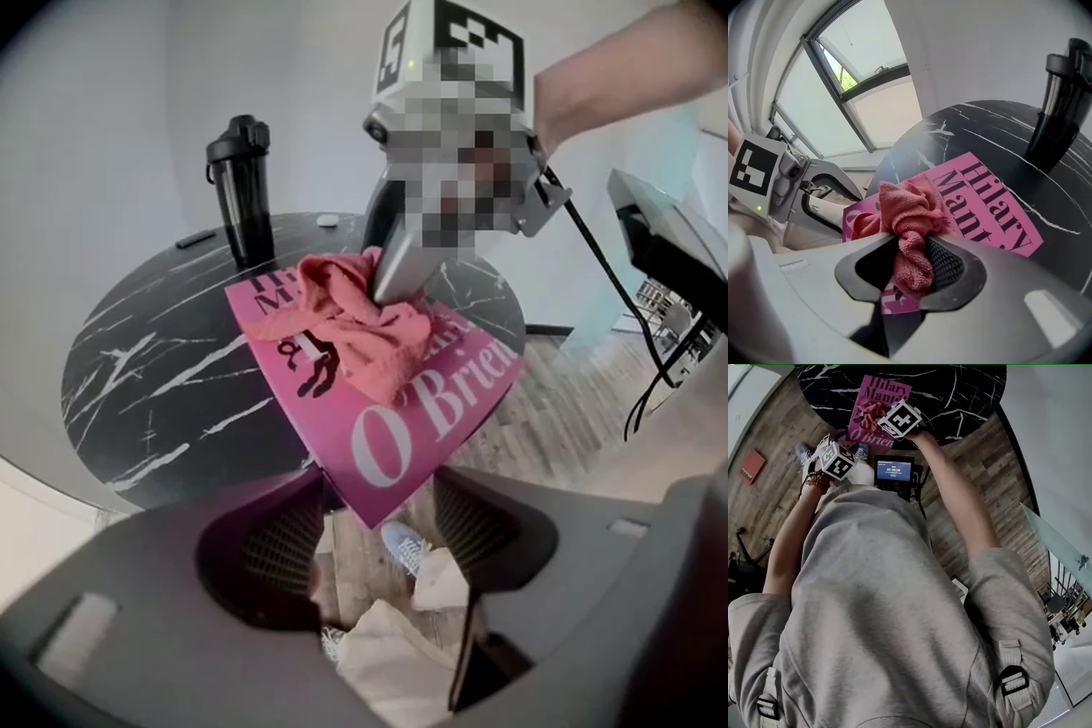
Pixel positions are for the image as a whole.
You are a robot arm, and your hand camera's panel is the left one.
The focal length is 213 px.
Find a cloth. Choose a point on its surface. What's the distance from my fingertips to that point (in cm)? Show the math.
Where the fingertips would meet: pixel (391, 461), depth ≈ 11.0 cm
Cloth: pixel (349, 328), depth ≈ 12.7 cm
Forward = object depth - fingertip depth = 12.7 - 11.0 = 1.7 cm
Right of the fingertips ≈ -2.5 cm
Down from the fingertips ≈ -7.4 cm
Total distance = √(forward² + right² + down²) = √(1.7² + (-2.5)² + (-7.4)²) = 8.0 cm
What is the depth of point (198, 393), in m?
0.141
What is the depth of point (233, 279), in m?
0.268
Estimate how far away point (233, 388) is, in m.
0.149
